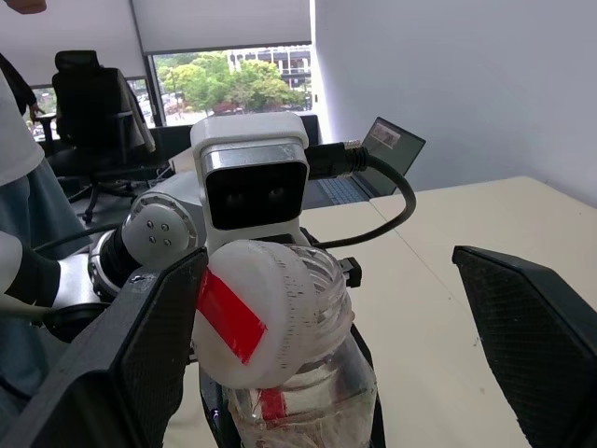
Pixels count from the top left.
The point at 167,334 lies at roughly 2.9 inches from the camera.
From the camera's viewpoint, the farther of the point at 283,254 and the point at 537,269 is the point at 283,254.
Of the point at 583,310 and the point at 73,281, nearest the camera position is the point at 583,310.
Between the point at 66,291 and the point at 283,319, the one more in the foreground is the point at 283,319.
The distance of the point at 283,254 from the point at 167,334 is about 1.8 inches.
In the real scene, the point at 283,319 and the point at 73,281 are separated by 10.5 inches, point to point.
